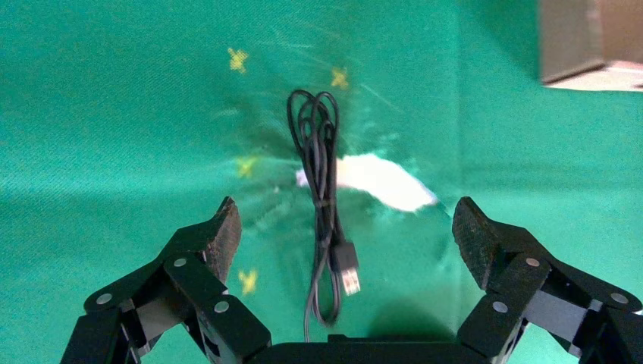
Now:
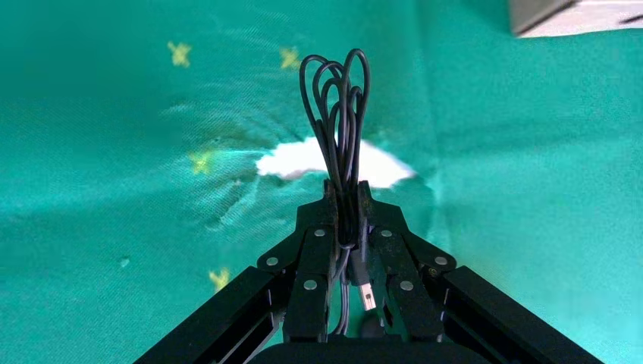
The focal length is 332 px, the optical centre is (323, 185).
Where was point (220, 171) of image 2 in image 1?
[261, 177]
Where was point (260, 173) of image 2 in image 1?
[298, 183]
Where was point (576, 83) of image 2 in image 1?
[590, 135]
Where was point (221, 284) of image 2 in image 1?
[248, 285]
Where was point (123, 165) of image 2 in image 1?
[172, 160]
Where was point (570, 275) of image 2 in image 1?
hidden
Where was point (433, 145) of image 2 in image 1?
[457, 177]
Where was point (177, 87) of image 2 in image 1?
[231, 91]
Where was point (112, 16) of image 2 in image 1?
[180, 15]
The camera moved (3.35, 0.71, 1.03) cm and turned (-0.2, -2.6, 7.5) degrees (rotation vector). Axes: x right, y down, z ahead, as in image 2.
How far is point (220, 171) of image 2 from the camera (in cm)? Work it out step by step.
Match in image 1: (261, 177)
Lens distortion: small
Corrected for the turn = (261, 177) rotated by (0.2, 2.6, -7.5) degrees = (276, 183)
Shift in x = 276 − 220 = 56 px
Pixels from centre = 276 − 323 = -47 px
Depth = (focal length × move right − pixels from centre × move ahead) ÷ shift = (332 × 3.35 − (-47) × 1.03) ÷ 56 = (1112.2 − (-48.41)) ÷ 56 = 1160.61 ÷ 56 = 20.7 cm
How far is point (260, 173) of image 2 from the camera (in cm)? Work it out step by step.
Match in image 1: (298, 183)
Lens distortion: small
Corrected for the turn = (298, 183) rotated by (0.2, 2.6, -7.5) degrees = (313, 184)
Shift in x = 313 − 260 = 53 px
Pixels from centre = 313 − 323 = -10 px
Depth = (focal length × move right − pixels from centre × move ahead) ÷ shift = (332 × 3.35 − (-10) × 1.03) ÷ 53 = (1112.2 − (-10.3)) ÷ 53 = 1122.5 ÷ 53 = 21.2 cm
